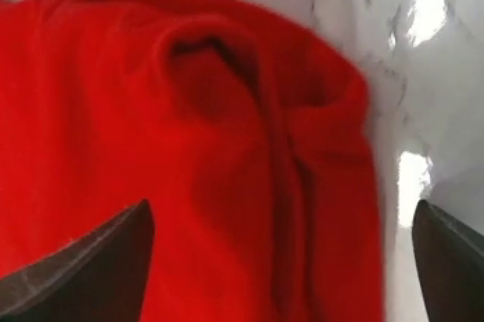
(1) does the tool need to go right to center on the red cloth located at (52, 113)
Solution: no
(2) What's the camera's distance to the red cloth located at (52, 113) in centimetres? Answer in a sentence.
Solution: The red cloth located at (52, 113) sits 18.5 cm from the camera.
